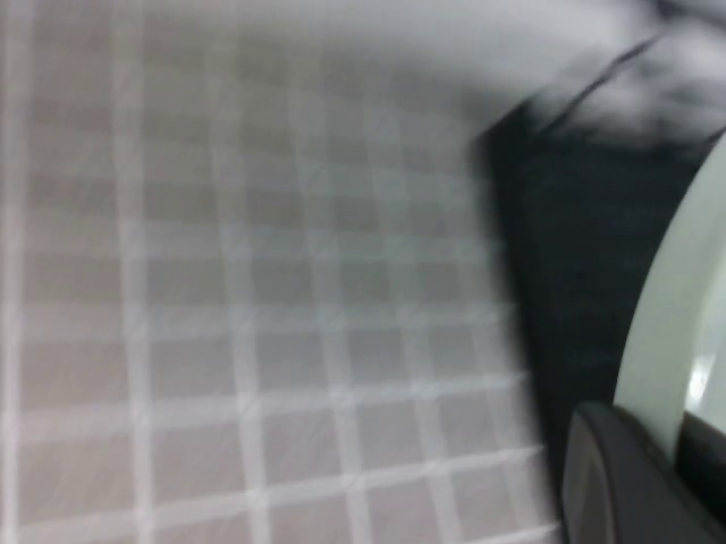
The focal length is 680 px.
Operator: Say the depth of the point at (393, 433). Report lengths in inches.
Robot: Estimated at 15.8in.
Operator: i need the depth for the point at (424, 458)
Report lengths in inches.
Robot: The point at (424, 458) sits about 15.8in away.
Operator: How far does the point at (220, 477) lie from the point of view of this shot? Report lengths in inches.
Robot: Roughly 13.8in.
